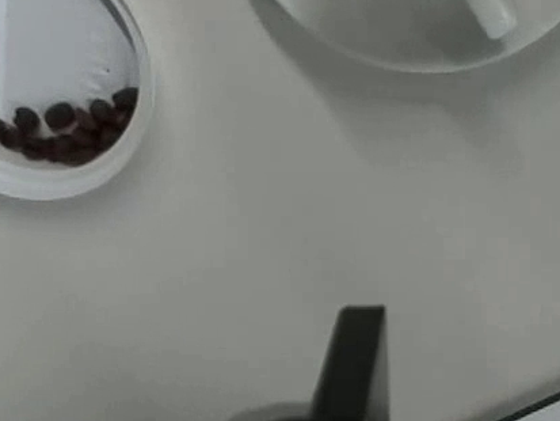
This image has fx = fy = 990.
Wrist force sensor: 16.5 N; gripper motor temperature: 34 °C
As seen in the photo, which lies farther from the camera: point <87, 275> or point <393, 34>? point <87, 275>
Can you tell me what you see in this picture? I see a pale grey surface with a white round container of small dark brown pieces at the upper left, part of a clear round dish at the top, and a dark bar-like object at the bottom.
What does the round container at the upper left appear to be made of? It looks like it is made of white plastic.
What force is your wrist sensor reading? My wrist force sensor reads 16.5 N.
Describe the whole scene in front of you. I'm looking down at a plain, pale grey surface in dim light. A round white container with small dark brown pieces in it sits at the upper left, and part of a round see-through dish with a white stick-like piece shows at the top right. A dark, bar-shaped object sticks up from the bottom edge, and most of the surface between them is empty.
